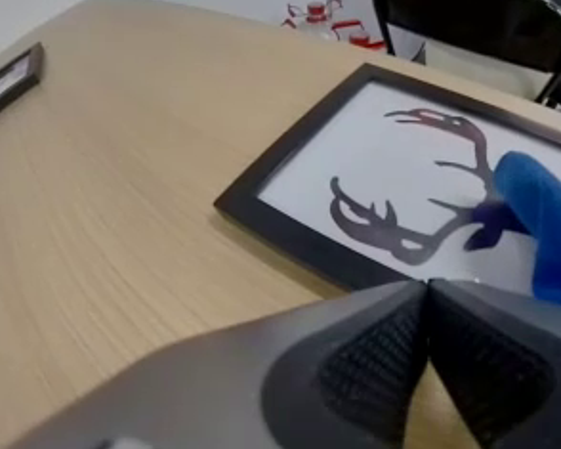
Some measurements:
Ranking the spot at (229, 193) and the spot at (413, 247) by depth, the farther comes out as the spot at (229, 193).
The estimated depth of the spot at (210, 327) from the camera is 0.14 metres.
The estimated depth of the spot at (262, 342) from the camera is 0.07 metres.
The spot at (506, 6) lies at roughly 0.26 metres from the camera.
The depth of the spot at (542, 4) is 0.21 metres.
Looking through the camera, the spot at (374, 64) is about 0.21 metres away.
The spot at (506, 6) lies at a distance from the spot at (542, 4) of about 0.06 metres.
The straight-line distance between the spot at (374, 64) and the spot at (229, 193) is 0.16 metres.
